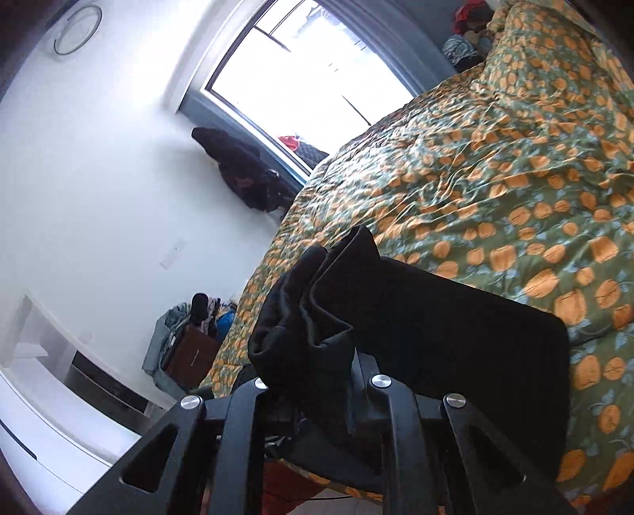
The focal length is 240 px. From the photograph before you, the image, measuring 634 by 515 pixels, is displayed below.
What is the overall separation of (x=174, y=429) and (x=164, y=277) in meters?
2.29

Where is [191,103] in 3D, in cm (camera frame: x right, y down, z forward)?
(-166.1, -217.1, 224.6)

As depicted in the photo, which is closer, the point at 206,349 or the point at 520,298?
the point at 520,298

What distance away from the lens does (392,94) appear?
1911 millimetres

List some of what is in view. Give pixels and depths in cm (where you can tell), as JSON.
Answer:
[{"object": "quilt", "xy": [495, 159], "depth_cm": 41.6}, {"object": "pants", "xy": [313, 313], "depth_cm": 11.2}, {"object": "window", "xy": [313, 75]}, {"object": "small cabinet", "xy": [190, 345], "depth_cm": 149.7}]

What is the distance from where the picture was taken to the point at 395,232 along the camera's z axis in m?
0.54

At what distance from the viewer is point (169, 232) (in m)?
2.01

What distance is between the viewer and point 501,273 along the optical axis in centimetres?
29.4

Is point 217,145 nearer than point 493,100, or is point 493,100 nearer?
point 493,100

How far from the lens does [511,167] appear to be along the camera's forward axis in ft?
1.20

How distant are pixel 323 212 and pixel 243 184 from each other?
1.85 m

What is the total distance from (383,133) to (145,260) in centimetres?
214.7

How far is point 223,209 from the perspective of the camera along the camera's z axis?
2.50m

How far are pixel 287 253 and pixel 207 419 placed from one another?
3.221 ft

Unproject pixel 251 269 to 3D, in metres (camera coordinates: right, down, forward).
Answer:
(-0.737, -0.030, 2.509)

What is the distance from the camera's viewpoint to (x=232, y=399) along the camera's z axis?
0.248ft

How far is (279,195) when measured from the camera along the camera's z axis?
2646mm

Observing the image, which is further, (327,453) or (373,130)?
(373,130)
